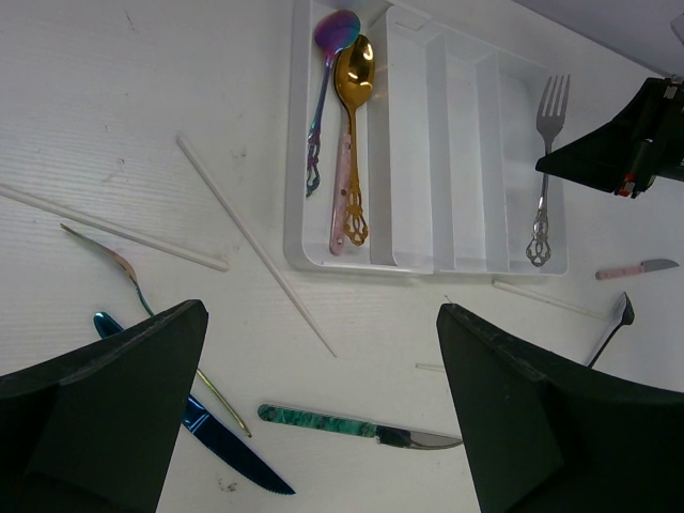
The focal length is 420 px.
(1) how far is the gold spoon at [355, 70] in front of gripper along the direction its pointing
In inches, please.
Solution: 12 in.
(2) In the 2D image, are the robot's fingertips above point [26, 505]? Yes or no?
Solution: Yes.
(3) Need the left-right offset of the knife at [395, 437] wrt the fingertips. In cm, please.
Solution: Right: 6 cm.
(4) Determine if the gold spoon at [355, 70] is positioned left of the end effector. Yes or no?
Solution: No.
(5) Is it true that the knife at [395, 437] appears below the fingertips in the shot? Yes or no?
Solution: Yes.
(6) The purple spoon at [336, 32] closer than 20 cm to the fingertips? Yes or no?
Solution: No.
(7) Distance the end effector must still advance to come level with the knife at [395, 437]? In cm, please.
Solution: 4 cm.
